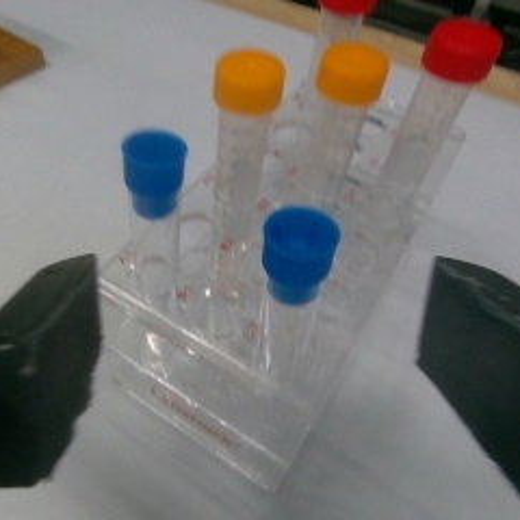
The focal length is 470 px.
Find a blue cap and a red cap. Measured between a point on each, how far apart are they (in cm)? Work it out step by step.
Blue cap: at (154, 148), depth ≈ 11.7 cm
Red cap: at (464, 42), depth ≈ 14.0 cm
Difference across the image ≈ 9.7 cm
Depth difference = 14.0 - 11.7 = 2.3 cm
Straight-line distance = √(difference across the image² + depth difference²) = √(9.7² + 2.3²) = 10.0 cm
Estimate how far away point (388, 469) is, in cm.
18.1
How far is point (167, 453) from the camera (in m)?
0.18
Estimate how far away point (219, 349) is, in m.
0.13
